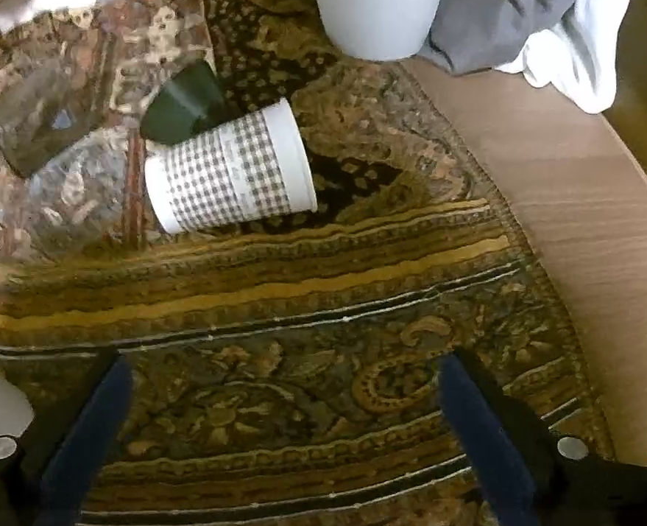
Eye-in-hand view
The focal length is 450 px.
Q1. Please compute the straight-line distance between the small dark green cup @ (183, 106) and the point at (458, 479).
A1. approx. 28.9 centimeters

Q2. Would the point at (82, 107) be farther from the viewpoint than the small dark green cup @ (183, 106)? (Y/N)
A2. Y

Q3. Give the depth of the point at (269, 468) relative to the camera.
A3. approx. 20.9 centimeters

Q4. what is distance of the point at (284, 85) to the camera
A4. approx. 38.9 centimeters

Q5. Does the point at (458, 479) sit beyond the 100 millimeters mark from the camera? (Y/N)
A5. Y

